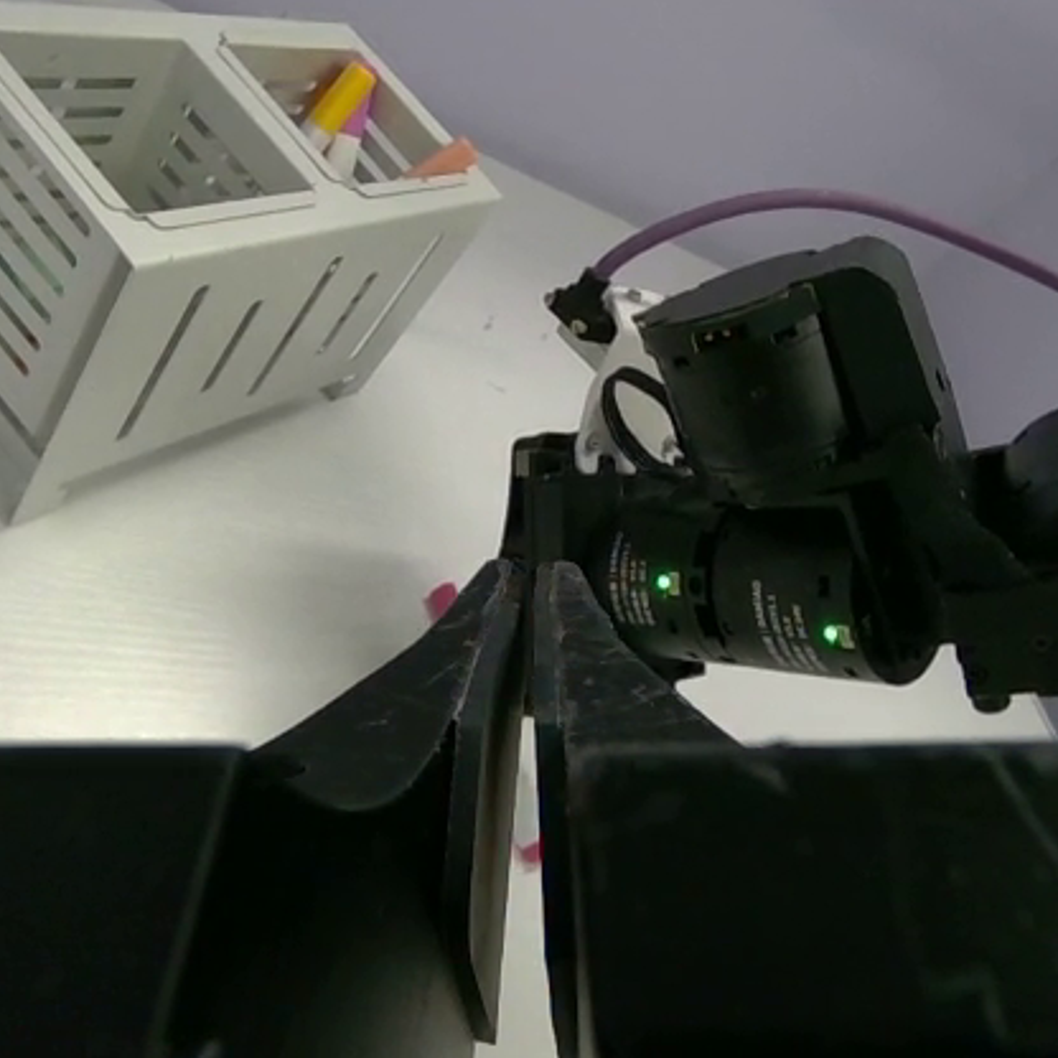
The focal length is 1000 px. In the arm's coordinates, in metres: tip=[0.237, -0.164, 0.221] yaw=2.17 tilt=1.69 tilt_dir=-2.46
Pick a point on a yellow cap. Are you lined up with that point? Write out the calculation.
Yellow cap: at (352, 85)
Where the gripper would land if lowered straight down: (85, 1006)
Gap right in the image ≈ -0.039 m (as if seen from straight overhead; perspective puts the point's pixel right of the landing spot)
Gap up in the image ≈ 0.305 m
Image right, in the arm's axes = (cos(yaw), sin(yaw)) = (cos(2.17), sin(2.17)) = (-0.564, 0.826)
Image up, in the arm's axes = (-sin(yaw), cos(yaw)) = (-0.826, -0.564)
Move = gap right × image right + gap up × image up = -0.039 × (-0.564, 0.826) + 0.305 × (-0.826, -0.564) = (-0.230, -0.204) m
Target = tip + move = (0.237, -0.164) + (-0.230, -0.204) = (0.007, -0.368) m
Length of the move = √((-0.230)² + (-0.204)²) = 0.307 m
Lined up (within 0.02 m)? 0.307 ≥ 0.02, so no
